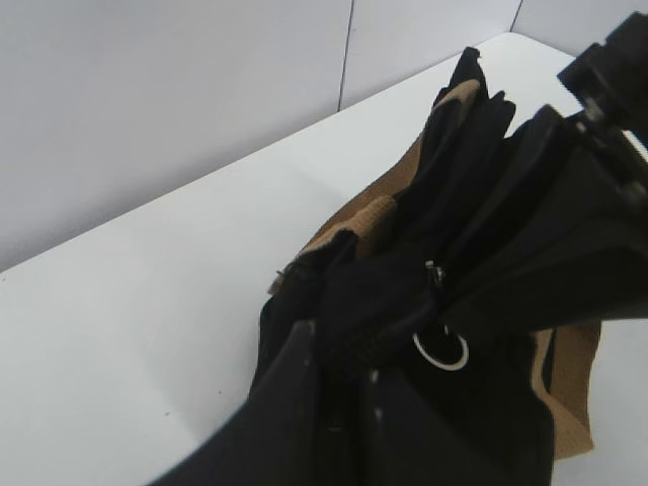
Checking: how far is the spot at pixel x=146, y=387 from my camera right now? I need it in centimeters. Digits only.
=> 28.2
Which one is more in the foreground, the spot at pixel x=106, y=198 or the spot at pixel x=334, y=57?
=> spot at pixel x=106, y=198
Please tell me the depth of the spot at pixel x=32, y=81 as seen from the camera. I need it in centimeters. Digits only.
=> 32.7
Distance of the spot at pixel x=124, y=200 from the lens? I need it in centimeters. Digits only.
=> 42.5
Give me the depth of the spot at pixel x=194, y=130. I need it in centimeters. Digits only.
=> 44.0
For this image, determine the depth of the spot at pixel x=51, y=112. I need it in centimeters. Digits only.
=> 34.8
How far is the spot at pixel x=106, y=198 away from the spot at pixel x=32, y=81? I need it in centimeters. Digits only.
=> 11.2
